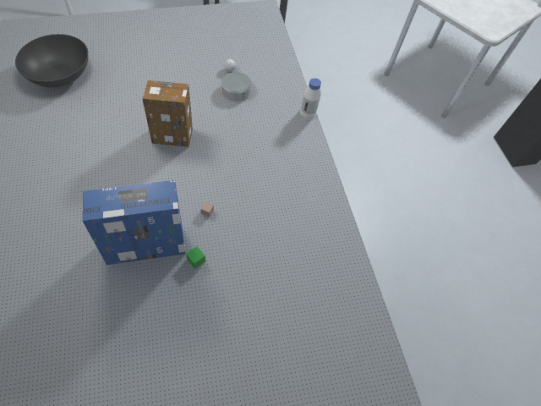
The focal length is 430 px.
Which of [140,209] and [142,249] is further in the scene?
[142,249]

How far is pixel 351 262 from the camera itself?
975mm

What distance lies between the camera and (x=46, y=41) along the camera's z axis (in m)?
1.20

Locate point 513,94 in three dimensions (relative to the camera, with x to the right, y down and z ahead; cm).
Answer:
(128.2, -57.5, 239.9)

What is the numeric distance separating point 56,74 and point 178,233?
69.3 cm

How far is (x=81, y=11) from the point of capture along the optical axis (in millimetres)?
2477

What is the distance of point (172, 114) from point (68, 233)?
36.3 centimetres

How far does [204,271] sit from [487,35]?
1.65 meters

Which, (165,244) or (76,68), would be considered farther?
(76,68)

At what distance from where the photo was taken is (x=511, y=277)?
1.81 metres

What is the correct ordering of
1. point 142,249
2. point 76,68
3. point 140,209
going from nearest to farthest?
point 140,209 < point 142,249 < point 76,68

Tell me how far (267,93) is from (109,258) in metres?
0.64

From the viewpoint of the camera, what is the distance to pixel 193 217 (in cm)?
99.6

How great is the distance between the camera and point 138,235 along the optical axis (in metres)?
0.83

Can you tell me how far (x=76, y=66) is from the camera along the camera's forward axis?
3.988 feet

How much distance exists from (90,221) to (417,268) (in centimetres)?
140.0

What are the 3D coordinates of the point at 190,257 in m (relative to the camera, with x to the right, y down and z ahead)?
(-0.170, 0.116, 0.910)

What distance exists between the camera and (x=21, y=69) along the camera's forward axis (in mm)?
1137

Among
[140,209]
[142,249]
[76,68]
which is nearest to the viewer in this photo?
[140,209]

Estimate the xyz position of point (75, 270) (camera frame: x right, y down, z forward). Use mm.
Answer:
(-419, 145, 899)

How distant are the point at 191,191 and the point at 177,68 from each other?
0.44m

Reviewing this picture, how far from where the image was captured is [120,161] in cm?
106.0
